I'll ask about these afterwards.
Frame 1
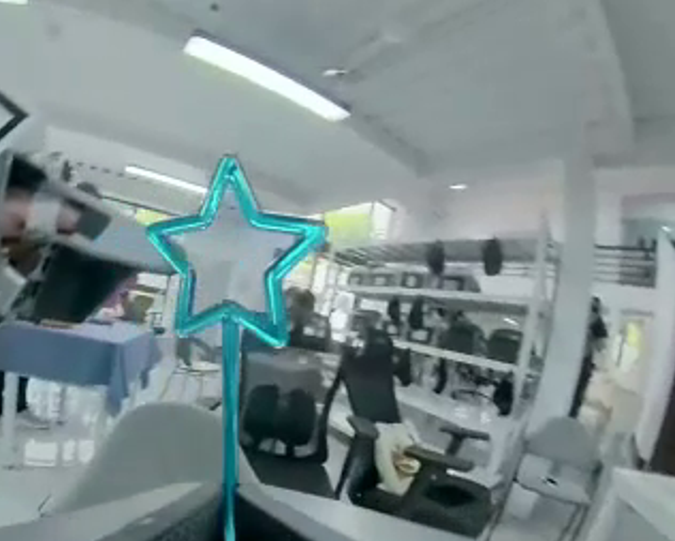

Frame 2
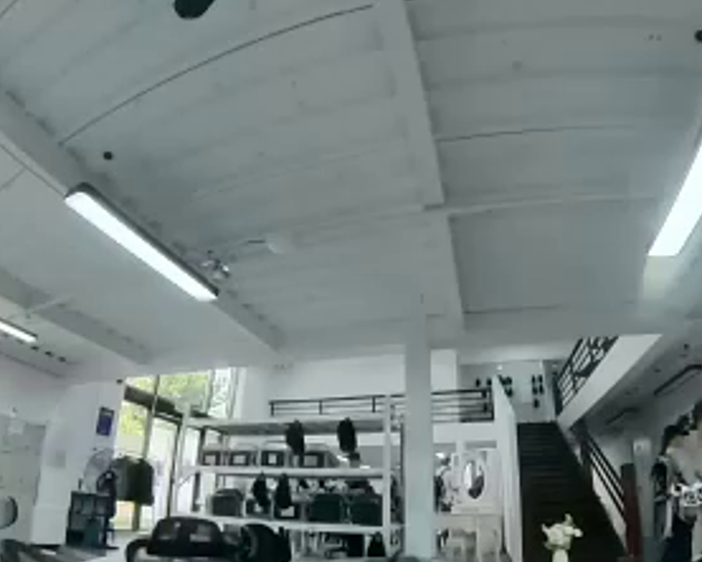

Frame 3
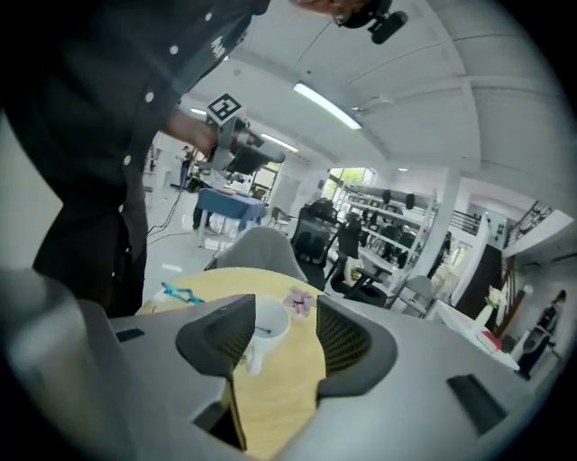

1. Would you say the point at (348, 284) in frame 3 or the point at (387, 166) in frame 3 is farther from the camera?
The point at (387, 166) in frame 3
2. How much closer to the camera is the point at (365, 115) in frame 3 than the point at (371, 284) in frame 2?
1.43 m
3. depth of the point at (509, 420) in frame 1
1.99 m
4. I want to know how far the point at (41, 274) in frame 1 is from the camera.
0.15 m
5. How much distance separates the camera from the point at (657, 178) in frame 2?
1.89 m
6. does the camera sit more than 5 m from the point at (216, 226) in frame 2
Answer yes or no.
No
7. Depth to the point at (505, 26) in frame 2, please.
1.43 m
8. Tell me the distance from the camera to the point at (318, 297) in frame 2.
3.46 m
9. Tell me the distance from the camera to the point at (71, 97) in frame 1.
2.47 m
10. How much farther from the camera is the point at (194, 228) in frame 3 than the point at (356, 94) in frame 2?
0.36 m
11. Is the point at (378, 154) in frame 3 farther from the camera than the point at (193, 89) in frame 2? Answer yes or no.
Yes
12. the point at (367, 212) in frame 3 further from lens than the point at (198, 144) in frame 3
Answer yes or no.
Yes
